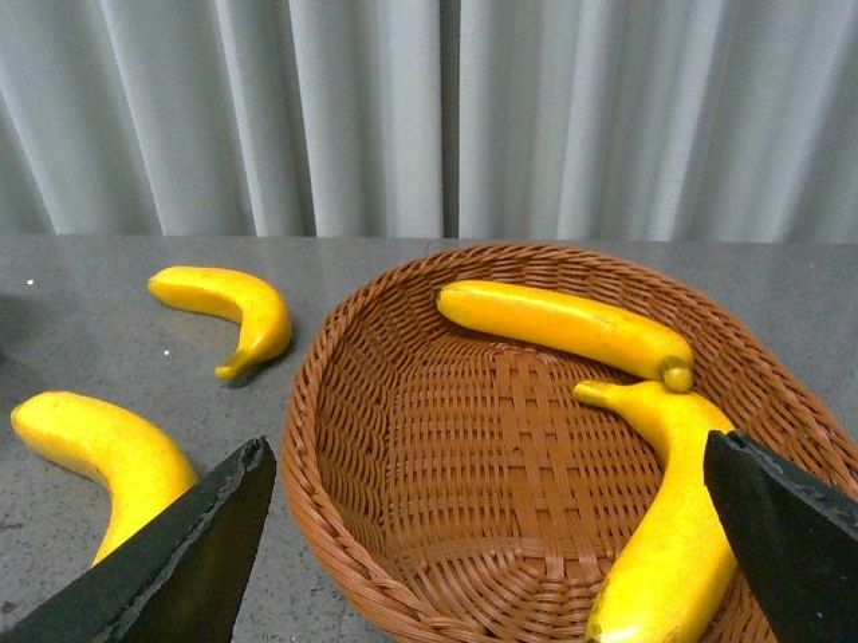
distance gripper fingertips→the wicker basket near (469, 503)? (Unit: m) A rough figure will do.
About 0.19 meters.

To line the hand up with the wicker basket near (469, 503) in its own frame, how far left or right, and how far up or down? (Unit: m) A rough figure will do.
Right: 0.01 meters, down: 0.15 meters.

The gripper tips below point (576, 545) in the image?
No.

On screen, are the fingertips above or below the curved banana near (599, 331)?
Below.

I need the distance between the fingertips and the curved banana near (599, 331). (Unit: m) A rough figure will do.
About 0.28 meters.

